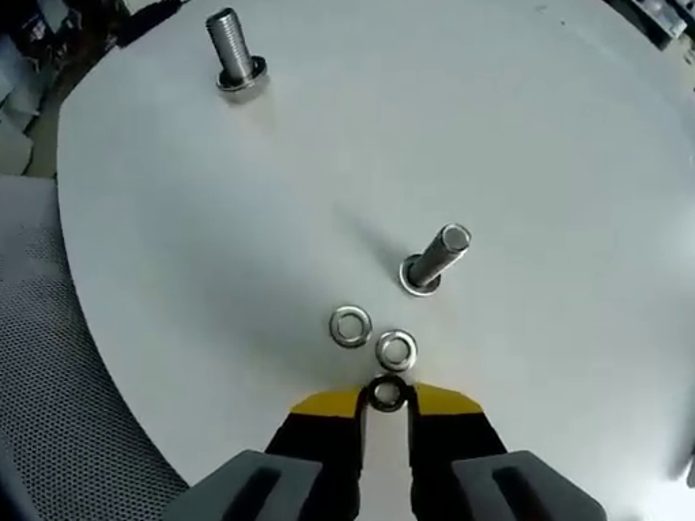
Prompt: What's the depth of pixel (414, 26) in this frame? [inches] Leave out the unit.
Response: 7.1

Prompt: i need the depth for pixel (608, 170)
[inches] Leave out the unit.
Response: 5.6

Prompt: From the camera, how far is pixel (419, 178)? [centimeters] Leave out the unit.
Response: 14.2

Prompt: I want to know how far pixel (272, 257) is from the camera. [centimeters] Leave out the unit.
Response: 13.5

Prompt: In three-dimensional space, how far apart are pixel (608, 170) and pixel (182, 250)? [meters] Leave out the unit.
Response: 0.292

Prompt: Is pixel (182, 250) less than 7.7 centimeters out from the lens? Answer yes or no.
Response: No

